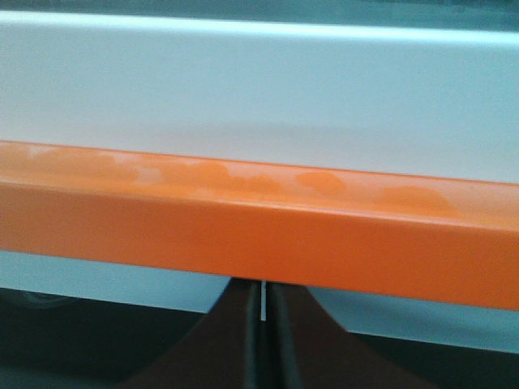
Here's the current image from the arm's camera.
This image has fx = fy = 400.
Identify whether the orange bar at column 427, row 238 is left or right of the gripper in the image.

right

